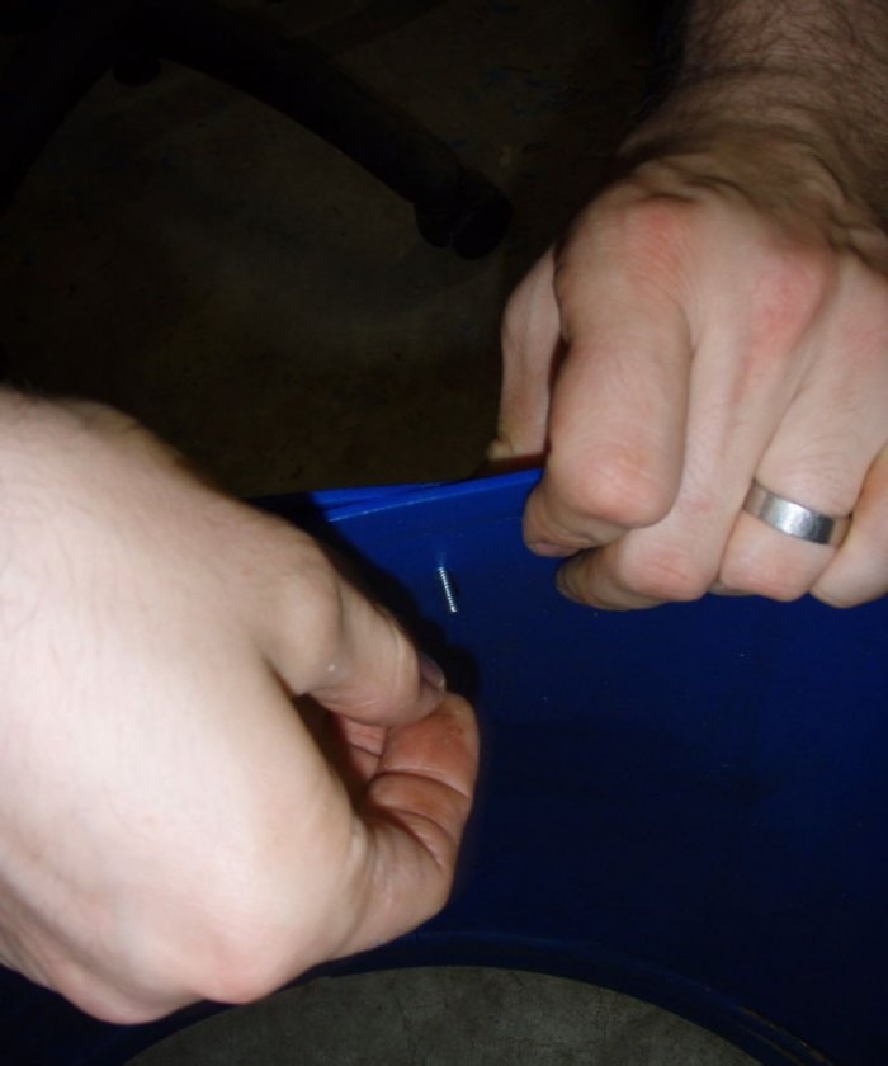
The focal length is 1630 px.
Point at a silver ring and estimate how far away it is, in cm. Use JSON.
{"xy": [796, 518], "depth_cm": 32.3}
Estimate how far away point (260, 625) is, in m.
0.273
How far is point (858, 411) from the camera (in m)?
0.319
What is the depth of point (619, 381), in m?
0.300
